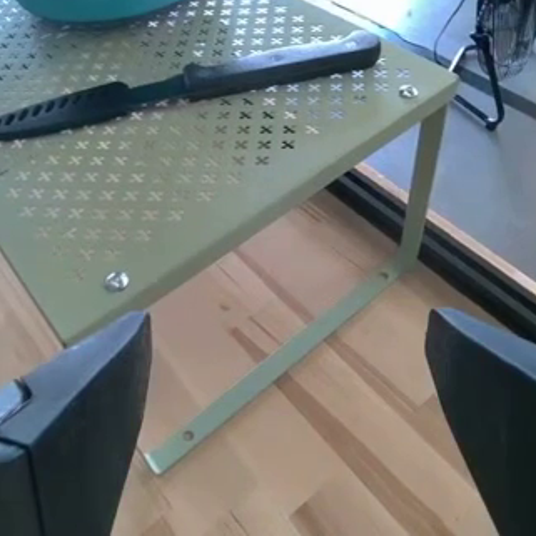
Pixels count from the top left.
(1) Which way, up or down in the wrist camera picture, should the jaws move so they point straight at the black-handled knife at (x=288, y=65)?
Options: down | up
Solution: up
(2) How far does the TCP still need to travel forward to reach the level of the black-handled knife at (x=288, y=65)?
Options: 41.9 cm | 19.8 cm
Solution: 19.8 cm
